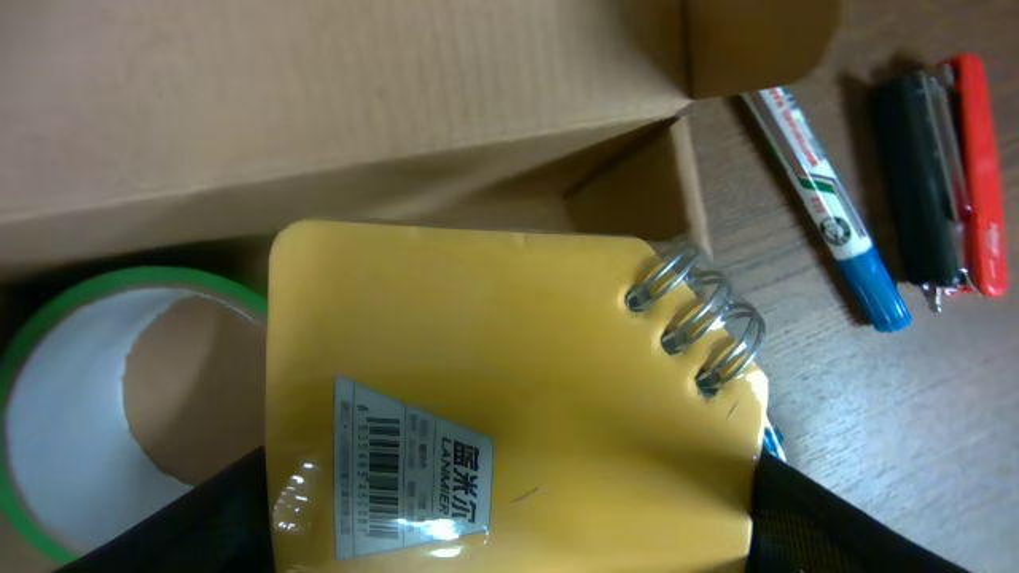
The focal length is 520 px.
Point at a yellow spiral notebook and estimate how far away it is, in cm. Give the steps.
Pixel: (510, 397)
Edge pixels: (266, 397), (768, 397)
Size in pixels = 768 - 266 = 502 px
Real size ≈ 7.8 cm
Distance from the camera = focal length × real size / size in pixels = 520 × 7.8 / 502 = 8.1 cm
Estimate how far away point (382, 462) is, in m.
0.080
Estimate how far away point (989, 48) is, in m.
0.238
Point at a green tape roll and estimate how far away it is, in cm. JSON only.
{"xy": [66, 325], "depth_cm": 14.7}
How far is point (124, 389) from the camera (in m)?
0.185
